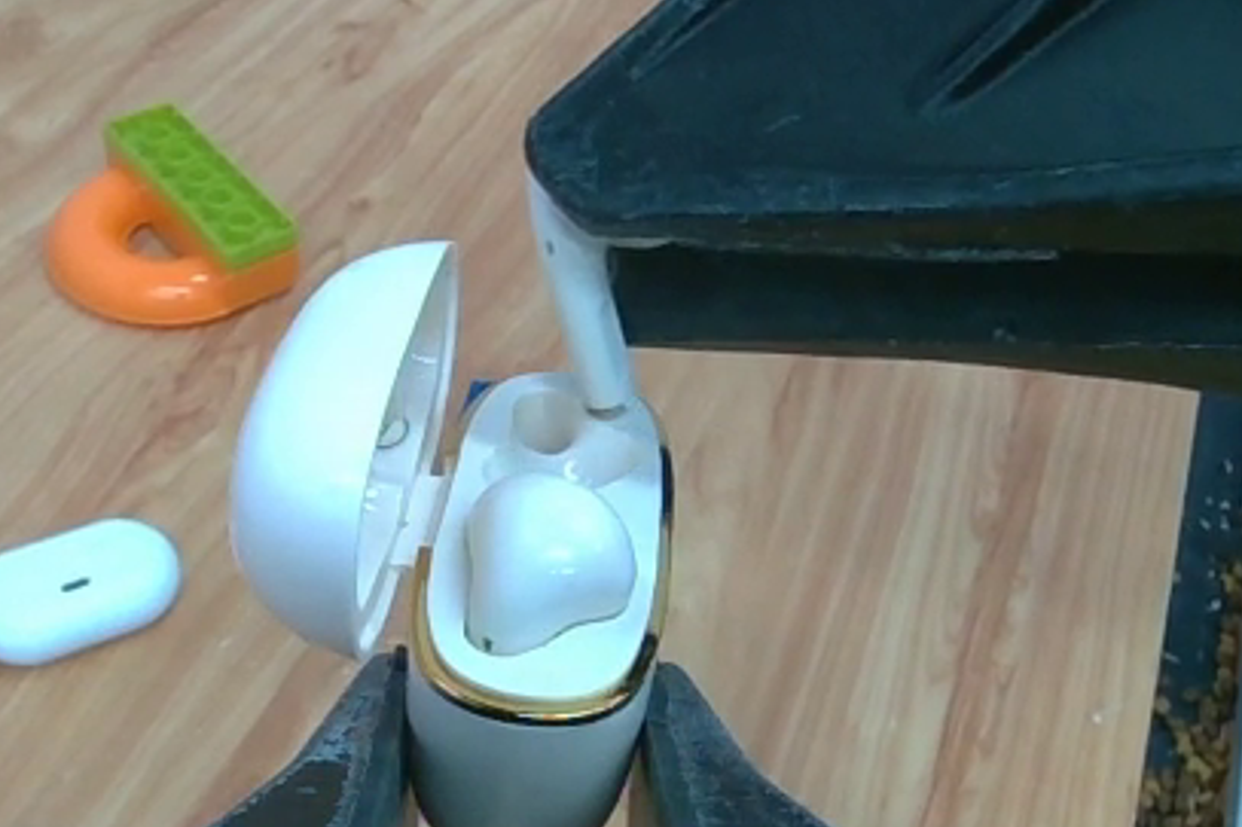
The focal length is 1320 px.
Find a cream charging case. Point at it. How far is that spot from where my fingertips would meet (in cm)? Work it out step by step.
Where the fingertips would meet: pixel (530, 686), depth ≈ 14.9 cm
Cream charging case: pixel (352, 517), depth ≈ 10.5 cm
Forward = object depth − fingertip depth = 10.5 − 14.9 = -4.4 cm
Right of the fingertips ≈ -1.4 cm
Down from the fingertips ≈ -1.9 cm
Total distance = √(forward² + right² + down²) = √((-4.4)² + (-1.4)² + (-1.9)²) = 5.0 cm
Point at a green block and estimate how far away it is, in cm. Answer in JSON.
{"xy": [236, 221], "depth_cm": 51.7}
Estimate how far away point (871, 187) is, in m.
0.115
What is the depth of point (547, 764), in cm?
11.3
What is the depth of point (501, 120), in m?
0.635
